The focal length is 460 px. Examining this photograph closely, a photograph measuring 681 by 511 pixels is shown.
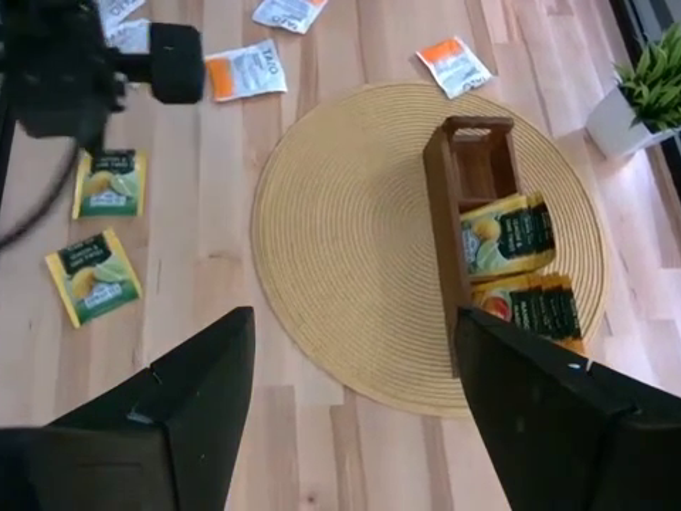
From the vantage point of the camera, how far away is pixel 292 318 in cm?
43.0

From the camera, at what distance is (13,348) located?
38.6 cm

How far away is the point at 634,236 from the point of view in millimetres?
514

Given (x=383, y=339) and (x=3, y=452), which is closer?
(x=3, y=452)

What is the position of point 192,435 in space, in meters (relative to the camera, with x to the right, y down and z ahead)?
(-0.021, 0.025, 0.064)

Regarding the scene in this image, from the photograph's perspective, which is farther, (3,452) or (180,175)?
(180,175)

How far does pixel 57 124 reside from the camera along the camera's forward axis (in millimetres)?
274

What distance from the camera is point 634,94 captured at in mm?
461

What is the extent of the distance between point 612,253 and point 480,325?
0.481m

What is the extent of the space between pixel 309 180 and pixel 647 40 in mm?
473

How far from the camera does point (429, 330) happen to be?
445mm

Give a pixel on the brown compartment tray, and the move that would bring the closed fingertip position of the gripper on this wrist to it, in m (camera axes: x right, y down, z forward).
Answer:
[453, 256], offset (0.099, -0.017, 0.326)

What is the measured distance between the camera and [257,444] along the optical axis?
39.2 cm

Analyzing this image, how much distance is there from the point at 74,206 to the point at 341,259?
263 mm

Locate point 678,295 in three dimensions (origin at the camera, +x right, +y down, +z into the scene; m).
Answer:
(0.355, 0.042, 0.498)

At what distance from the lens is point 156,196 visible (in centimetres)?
45.0

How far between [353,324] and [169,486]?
1.255 ft

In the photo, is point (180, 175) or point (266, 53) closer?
point (180, 175)
